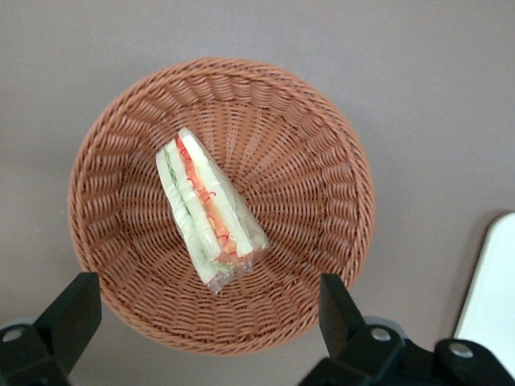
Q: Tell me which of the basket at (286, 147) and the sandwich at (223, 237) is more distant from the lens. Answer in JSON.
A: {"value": "basket"}
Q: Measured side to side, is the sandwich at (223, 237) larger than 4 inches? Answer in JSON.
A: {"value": false}
